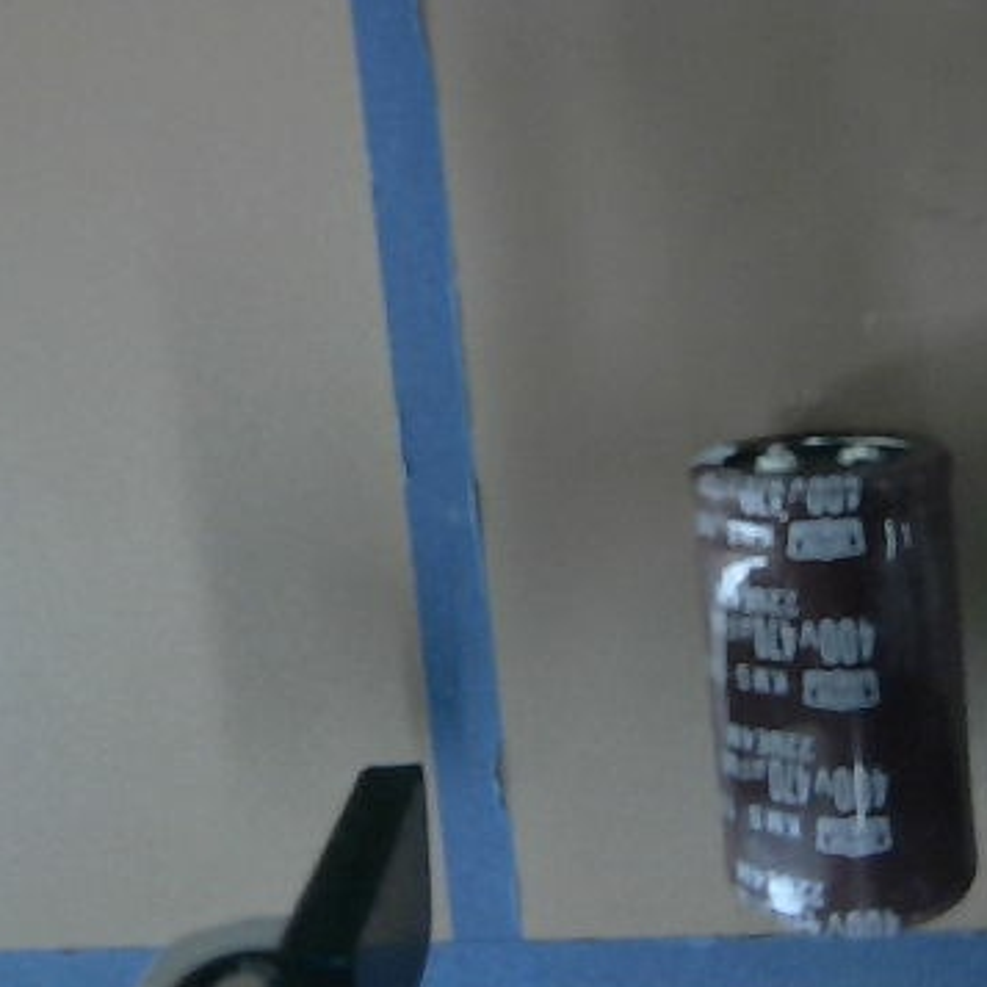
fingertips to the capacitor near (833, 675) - 34 millimeters
